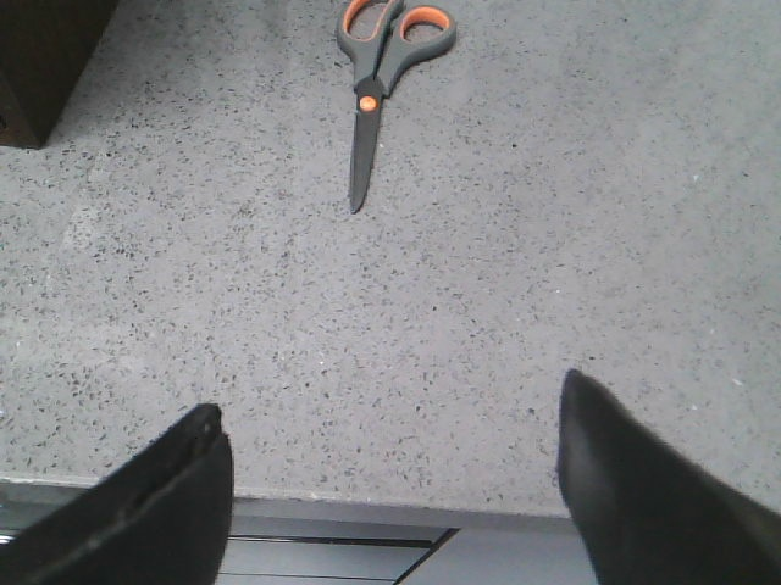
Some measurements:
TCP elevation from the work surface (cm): 14.6
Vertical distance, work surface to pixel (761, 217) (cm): 0.0
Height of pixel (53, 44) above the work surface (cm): 3.3
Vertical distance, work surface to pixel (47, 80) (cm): 2.3
